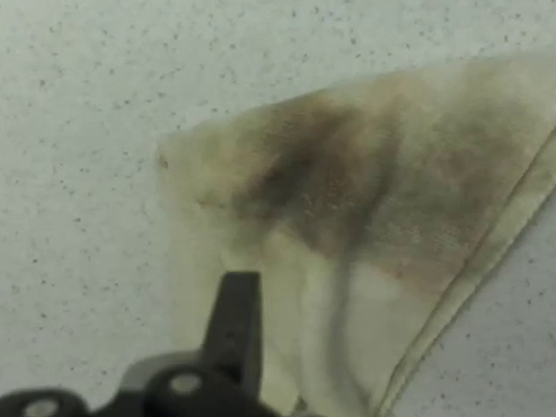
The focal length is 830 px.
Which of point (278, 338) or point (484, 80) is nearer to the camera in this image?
point (484, 80)

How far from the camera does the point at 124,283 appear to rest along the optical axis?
38.4 cm

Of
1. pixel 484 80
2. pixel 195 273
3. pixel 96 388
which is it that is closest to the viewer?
pixel 484 80

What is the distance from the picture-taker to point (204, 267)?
0.368 metres

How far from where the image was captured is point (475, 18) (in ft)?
1.059

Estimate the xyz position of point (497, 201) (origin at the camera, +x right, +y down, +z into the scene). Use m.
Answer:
(0.094, -0.003, 0.348)

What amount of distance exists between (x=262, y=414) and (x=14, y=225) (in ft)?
0.964

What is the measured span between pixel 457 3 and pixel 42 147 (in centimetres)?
18.4

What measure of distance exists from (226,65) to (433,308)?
14.2 cm

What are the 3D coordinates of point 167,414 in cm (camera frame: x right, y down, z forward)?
(-1.4, 2.7, 11.1)

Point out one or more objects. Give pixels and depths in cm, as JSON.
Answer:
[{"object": "towel", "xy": [431, 157], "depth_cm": 34.2}]

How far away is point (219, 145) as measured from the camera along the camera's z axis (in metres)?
0.338

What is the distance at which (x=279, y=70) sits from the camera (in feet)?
1.110

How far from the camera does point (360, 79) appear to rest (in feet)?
1.095

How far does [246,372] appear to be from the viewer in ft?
0.428

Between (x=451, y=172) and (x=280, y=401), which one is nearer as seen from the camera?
(x=451, y=172)

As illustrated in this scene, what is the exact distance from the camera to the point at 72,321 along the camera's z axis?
1.296ft

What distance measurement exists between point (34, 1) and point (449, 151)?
0.588 feet
